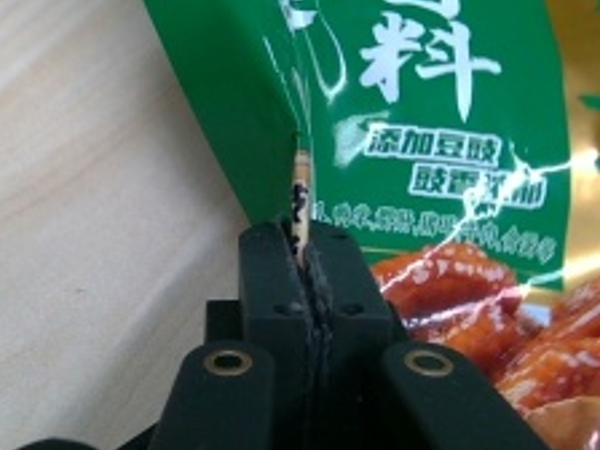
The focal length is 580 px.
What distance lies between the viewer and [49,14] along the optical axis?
0.461 feet

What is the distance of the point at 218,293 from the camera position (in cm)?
11.7

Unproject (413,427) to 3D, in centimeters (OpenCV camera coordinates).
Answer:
(1.2, 2.1, 6.3)

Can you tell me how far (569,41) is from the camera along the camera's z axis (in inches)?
4.70

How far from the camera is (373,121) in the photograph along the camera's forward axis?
0.333 ft

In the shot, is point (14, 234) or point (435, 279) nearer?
point (435, 279)

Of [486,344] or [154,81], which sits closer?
[486,344]

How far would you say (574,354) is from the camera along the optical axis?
0.09m

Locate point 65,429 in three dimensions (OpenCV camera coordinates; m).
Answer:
(-0.043, 0.038, 0.102)

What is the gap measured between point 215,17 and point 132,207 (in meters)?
0.04

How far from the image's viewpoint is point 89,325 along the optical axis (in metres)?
0.11

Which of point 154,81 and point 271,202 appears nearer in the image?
point 271,202

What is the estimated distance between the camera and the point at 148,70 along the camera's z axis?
5.39 inches

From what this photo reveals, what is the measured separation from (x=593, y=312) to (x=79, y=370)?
0.09m

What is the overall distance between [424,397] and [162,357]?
0.06 meters

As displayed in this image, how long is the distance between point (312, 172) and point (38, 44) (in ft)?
0.28

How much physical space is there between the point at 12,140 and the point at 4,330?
4.4 centimetres

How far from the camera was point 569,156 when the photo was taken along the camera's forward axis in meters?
0.10

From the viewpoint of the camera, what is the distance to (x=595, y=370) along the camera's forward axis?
91mm

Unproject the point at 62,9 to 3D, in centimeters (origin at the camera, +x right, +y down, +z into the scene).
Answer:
(-6.0, -5.5, 14.2)

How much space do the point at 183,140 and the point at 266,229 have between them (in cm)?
4.5
